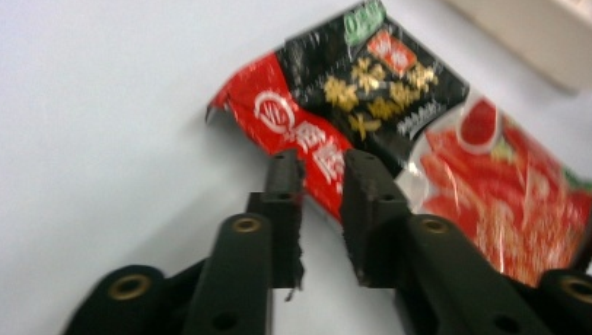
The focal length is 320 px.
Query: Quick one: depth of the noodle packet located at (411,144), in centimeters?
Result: Its depth is about 18.1 centimeters.
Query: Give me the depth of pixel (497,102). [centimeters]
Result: About 24.0 centimeters.
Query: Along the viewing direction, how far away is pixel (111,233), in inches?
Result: I'd estimate 6.3 inches.
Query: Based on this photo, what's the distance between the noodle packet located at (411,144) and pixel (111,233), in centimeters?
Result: Approximately 16.8 centimeters.
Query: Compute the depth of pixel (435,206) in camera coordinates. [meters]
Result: I'd estimate 0.159 meters.
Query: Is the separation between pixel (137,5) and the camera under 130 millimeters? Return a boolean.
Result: False
